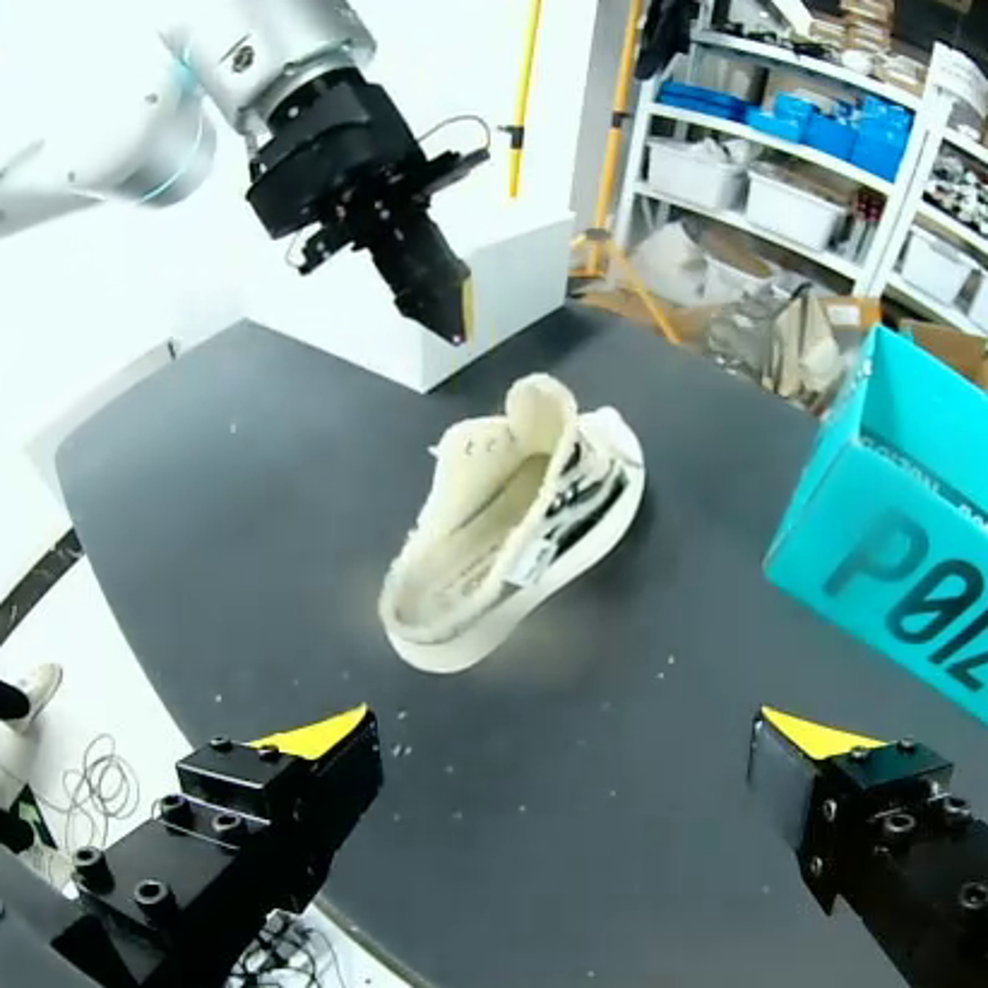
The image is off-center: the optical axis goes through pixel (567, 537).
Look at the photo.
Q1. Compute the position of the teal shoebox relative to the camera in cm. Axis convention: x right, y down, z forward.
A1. (25.3, -0.4, 27.8)

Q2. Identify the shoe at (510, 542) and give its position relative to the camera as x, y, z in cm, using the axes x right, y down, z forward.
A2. (-3.4, 0.1, 30.7)

